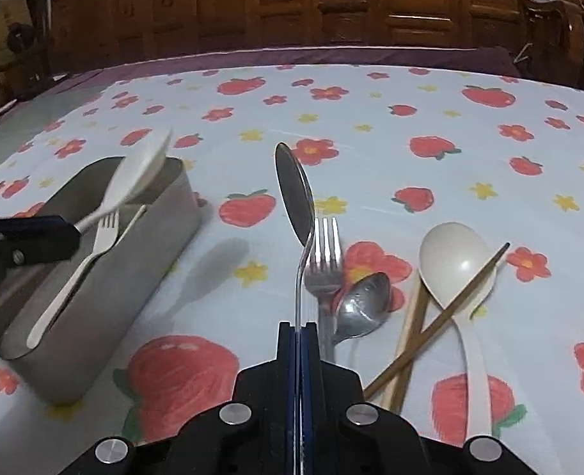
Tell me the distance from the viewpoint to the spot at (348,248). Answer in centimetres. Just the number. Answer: 28.4
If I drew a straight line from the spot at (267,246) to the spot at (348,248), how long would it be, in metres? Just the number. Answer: 0.061
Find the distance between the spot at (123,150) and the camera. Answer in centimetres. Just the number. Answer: 48.2
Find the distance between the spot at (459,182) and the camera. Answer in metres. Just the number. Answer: 0.329
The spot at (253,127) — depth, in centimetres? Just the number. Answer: 46.9
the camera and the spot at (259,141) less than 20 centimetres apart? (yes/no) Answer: No.
